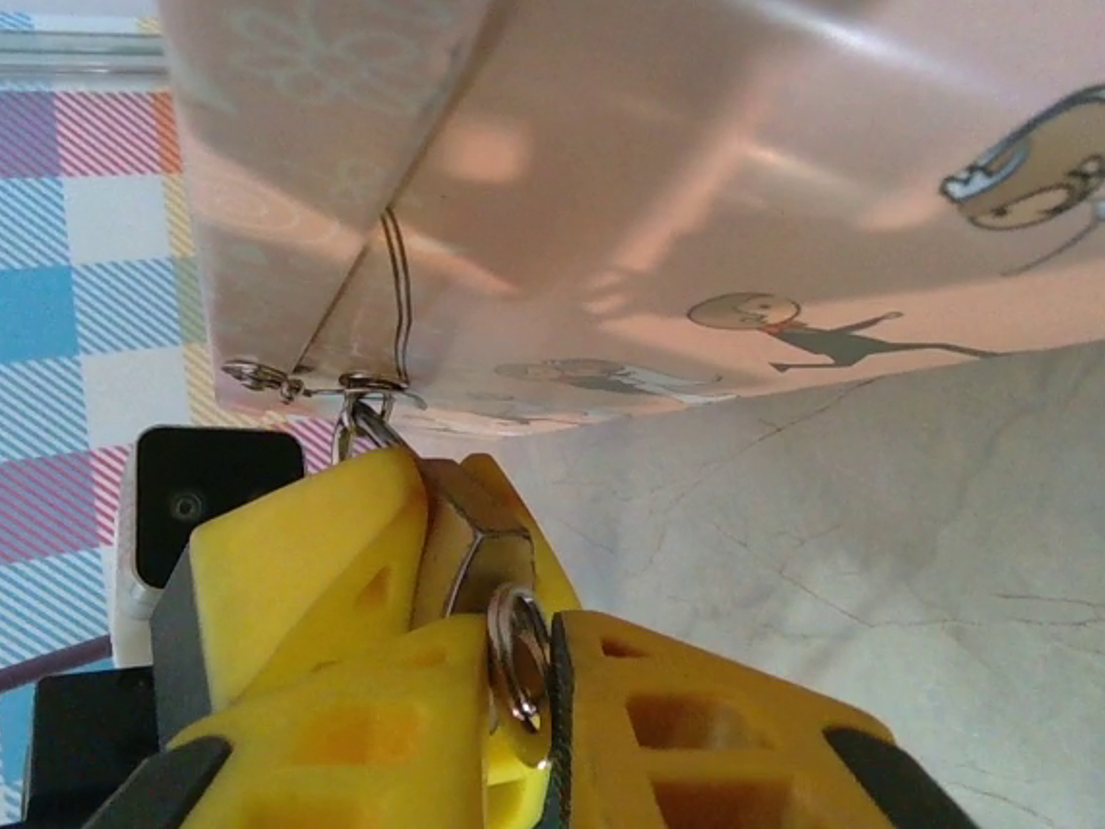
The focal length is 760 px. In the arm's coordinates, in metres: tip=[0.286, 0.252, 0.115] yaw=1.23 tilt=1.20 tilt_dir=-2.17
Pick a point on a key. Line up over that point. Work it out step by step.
Key: at (517, 647)
Spot straight below the gripper: (1076, 518)
Error right in the picture ≈ 0.005 m, ignoring height (the point only appears left of the landing spot because of the viewpoint)
Error up in the picture ≈ 0.005 m, ignoring height (the point only appears below the landing spot because of the viewpoint)
Picture right, in the arm's axes = (cos(yaw), sin(yaw)) = (cos(1.23), sin(1.23)) = (0.334, 0.942)
Picture up, in the arm's axes = (-sin(yaw), cos(yaw)) = (-0.942, 0.334)
Move = error right × picture right + error up × picture up = 0.005 × (0.334, 0.942) + 0.005 × (-0.942, 0.334) = (-0.003, 0.006) m
New position = tip + move = (0.286, 0.252) + (-0.003, 0.006) = (0.283, 0.258) m
Distance to move = √((-0.003)² + 0.006²) = 0.007 m
Already lined up (within 0.02 m)? 0.007 < 0.02, so yes
